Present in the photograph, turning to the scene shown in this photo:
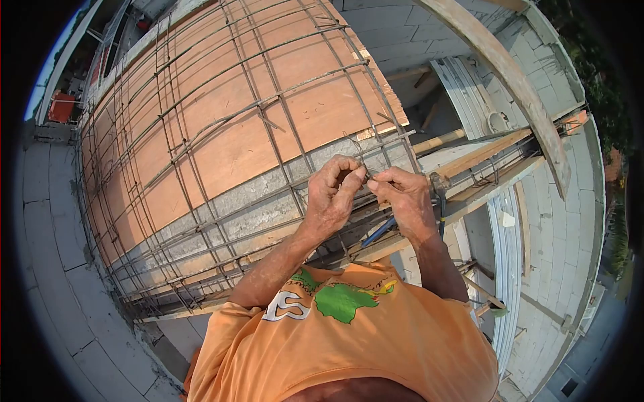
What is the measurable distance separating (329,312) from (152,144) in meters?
0.578

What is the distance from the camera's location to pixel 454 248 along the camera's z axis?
11.176ft

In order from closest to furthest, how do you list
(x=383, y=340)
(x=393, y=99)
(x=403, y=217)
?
(x=383, y=340)
(x=403, y=217)
(x=393, y=99)

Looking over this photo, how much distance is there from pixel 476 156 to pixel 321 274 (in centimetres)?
44.5

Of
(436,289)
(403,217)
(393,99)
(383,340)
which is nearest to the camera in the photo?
(383,340)

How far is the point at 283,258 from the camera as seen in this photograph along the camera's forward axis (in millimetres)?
299

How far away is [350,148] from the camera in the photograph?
386mm

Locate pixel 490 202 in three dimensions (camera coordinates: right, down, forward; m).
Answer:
(1.512, 0.007, 1.480)

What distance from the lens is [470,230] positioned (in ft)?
10.723

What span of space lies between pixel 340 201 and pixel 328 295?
0.133 m

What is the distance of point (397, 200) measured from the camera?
0.262 meters

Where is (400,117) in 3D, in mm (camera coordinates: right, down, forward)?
(144, -168, 368)

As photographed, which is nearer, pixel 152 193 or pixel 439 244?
pixel 439 244

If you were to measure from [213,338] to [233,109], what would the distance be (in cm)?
42.9

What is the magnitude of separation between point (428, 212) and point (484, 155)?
30.1cm

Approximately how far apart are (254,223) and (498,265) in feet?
7.804

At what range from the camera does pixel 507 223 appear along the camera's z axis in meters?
1.390

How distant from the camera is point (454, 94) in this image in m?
1.381

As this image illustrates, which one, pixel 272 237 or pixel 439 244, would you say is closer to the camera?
pixel 439 244

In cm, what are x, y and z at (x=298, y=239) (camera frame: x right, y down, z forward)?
(-4.3, 5.5, 29.2)

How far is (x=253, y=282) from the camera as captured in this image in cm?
29.9

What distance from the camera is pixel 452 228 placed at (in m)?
3.292
